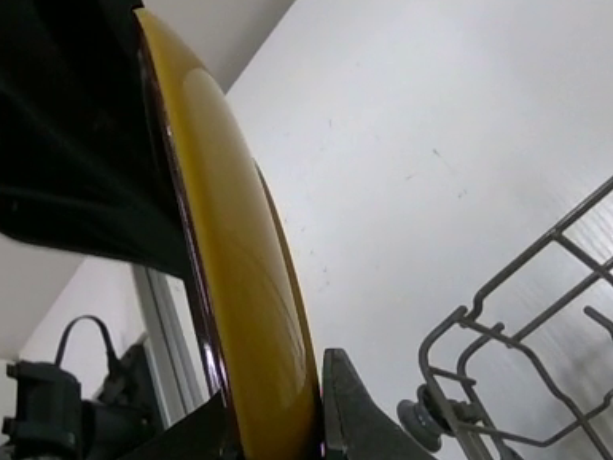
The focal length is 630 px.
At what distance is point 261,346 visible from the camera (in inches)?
3.64

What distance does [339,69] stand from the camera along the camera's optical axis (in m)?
0.568

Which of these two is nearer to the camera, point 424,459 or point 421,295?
point 424,459

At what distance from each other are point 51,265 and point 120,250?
2.105 ft

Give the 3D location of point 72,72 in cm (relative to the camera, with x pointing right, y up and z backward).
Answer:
(-6.4, 4.3, -17.8)

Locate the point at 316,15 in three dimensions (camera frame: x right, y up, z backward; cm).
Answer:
(1.0, 20.8, -62.5)

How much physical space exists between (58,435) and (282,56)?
411 millimetres

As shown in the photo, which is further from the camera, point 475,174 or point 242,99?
point 242,99

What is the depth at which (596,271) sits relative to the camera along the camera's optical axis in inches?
13.25

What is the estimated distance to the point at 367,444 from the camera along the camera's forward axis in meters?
0.084

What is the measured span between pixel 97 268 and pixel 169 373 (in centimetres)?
23.8

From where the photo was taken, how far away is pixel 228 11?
67.0 cm

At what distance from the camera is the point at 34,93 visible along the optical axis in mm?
168

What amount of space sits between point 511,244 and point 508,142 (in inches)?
2.84

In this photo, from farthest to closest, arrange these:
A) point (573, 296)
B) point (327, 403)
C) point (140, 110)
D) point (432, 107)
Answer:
point (432, 107) → point (573, 296) → point (140, 110) → point (327, 403)

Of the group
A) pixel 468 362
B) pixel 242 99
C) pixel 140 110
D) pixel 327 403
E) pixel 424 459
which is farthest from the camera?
pixel 242 99

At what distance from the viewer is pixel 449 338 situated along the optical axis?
393 mm

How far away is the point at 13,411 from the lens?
48.3 centimetres

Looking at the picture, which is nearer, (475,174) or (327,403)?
(327,403)

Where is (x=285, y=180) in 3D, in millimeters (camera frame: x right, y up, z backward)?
(-18, 44, -573)

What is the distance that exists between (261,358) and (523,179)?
33.8cm

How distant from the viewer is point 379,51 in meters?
0.537

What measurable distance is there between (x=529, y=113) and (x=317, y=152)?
19.8 centimetres
